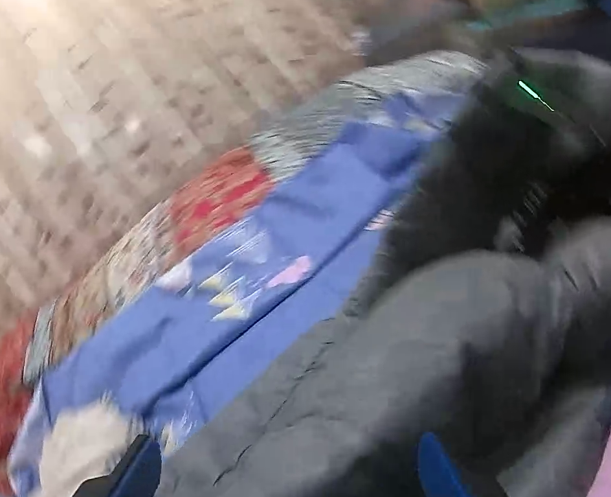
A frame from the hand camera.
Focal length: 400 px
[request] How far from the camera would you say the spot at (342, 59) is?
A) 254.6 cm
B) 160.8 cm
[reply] B
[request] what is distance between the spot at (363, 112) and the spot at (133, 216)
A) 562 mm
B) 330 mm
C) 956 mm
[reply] C
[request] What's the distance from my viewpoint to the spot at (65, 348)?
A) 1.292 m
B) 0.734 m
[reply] B
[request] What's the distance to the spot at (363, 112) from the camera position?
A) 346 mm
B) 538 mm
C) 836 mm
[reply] C
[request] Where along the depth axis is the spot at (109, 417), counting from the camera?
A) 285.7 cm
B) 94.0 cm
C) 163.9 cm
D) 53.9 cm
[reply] D
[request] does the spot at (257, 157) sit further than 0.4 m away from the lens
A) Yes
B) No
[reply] A
